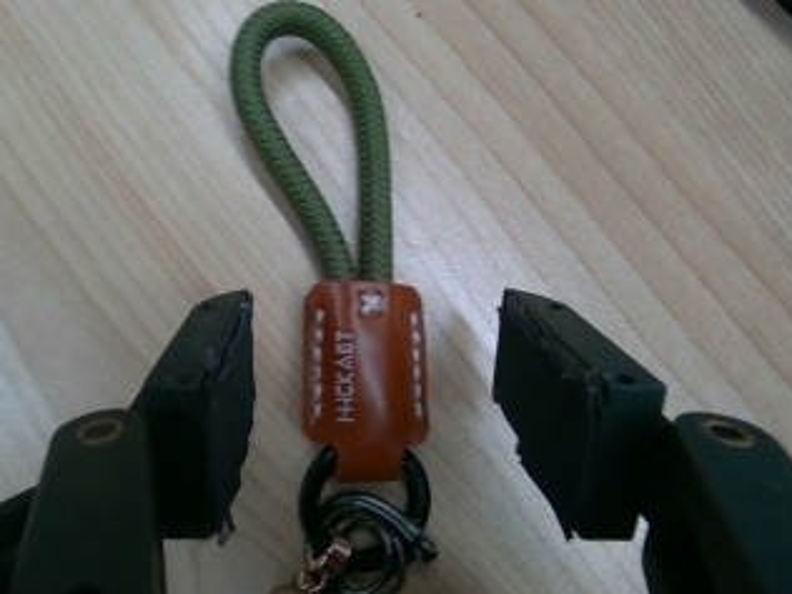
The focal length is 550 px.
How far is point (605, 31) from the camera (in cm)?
13.1
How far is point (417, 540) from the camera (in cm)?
10.7
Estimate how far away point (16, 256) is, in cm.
12.1
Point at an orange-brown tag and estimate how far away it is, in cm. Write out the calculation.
Position in the image: (364, 342)
Edge pixels: (365, 281), (365, 479)
Size in the image = 479 - 281 = 198 px
Actual size ~ 3.9 cm
Depth = focal length * actual size / size in the image = 550 * 3.9 / 198 = 10.8 cm
